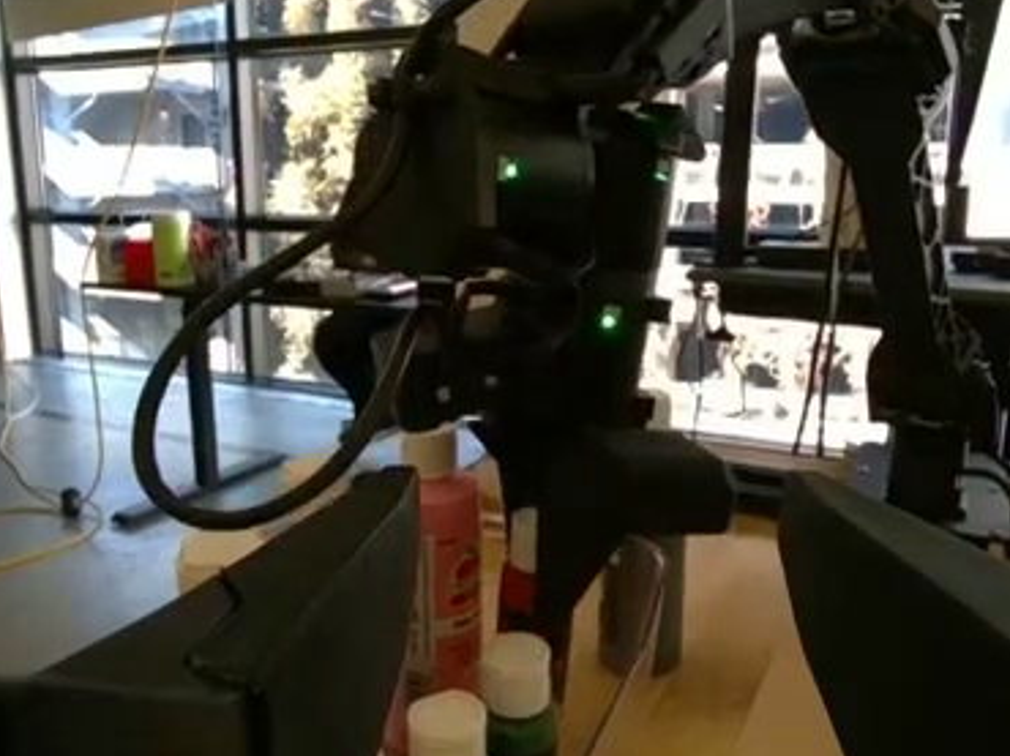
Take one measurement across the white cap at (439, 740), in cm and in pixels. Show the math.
Actual size ≈ 2.5 cm
Edge pixels: (410, 740), (484, 740)
Size in the image = 484 - 410 = 74 px
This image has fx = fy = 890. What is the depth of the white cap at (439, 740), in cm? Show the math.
Distance from the camera = focal length * actual size / size in the image = 890 * 2.5 / 74 = 30.1 cm
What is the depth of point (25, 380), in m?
4.45
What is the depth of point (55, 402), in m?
4.12
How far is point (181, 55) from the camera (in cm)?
409.1
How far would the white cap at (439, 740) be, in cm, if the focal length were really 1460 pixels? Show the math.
Distance from the camera = focal length * actual size / size in the image = 1460 * 2.5 / 74 = 49.3 cm
